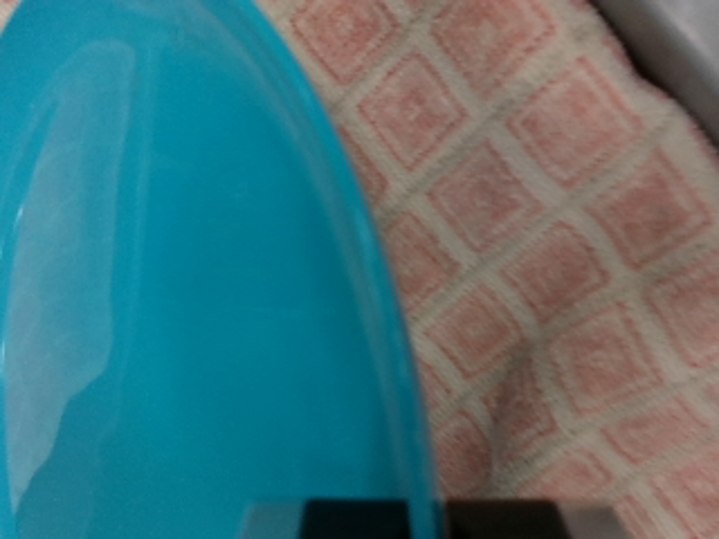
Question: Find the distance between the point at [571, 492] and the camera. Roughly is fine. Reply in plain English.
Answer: The camera's distance to the point at [571, 492] comes out to 149 millimeters.

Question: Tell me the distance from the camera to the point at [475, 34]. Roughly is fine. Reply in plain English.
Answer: The depth of the point at [475, 34] is 128 millimeters.

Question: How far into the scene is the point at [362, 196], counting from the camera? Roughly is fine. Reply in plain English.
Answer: The point at [362, 196] appears at a camera distance of 145 millimeters.

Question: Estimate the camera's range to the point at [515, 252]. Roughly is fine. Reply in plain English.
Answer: Seen from the camera, the point at [515, 252] lies at a depth of 141 millimeters.

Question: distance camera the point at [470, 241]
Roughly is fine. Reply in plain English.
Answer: The camera is separated from the point at [470, 241] by 142 millimeters.

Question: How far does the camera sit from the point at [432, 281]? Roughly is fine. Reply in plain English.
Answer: The point at [432, 281] has a depth from the camera of 147 millimeters.

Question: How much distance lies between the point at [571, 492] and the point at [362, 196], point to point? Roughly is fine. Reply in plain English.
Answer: The real-world distance between the point at [571, 492] and the point at [362, 196] is approximately 78 millimeters.

